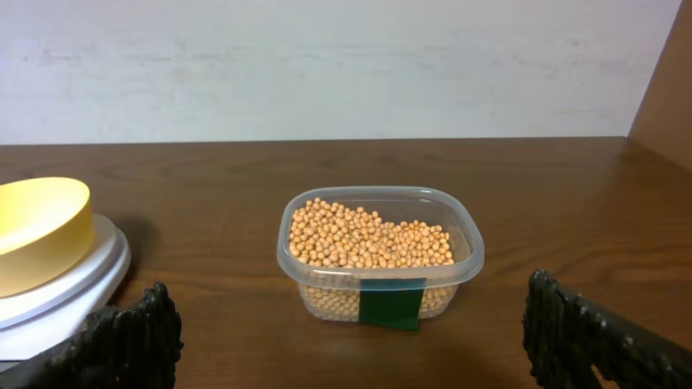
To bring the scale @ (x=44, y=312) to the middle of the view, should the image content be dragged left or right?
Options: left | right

right

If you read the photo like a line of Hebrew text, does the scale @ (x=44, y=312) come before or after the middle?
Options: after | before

after

